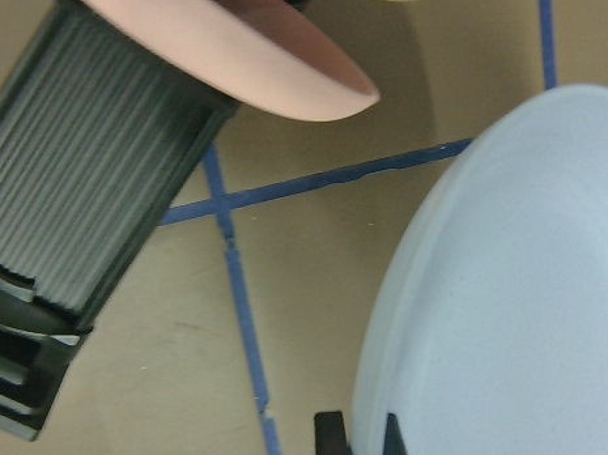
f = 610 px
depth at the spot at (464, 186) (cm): 14.7
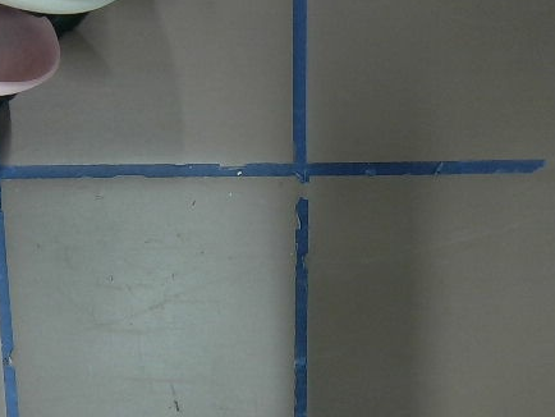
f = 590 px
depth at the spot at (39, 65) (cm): 37.3
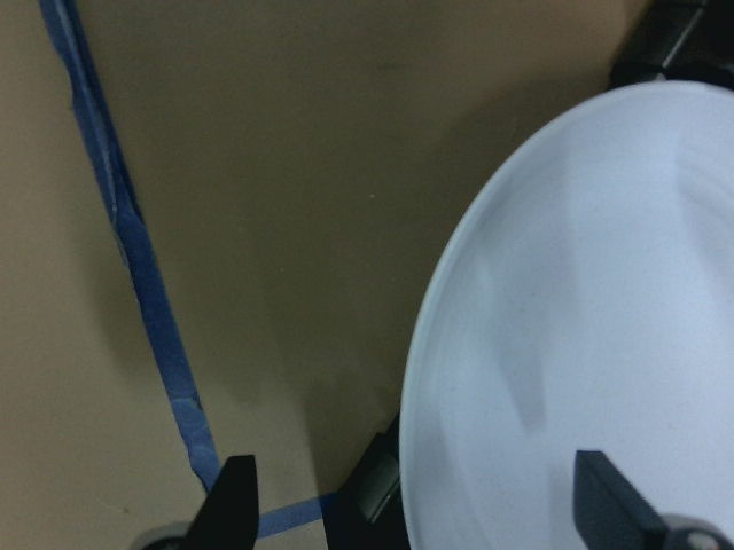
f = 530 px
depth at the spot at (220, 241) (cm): 17.7
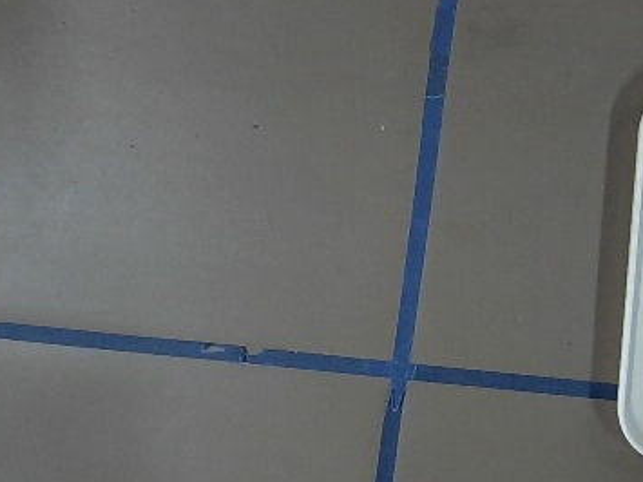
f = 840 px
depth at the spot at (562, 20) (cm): 43.3
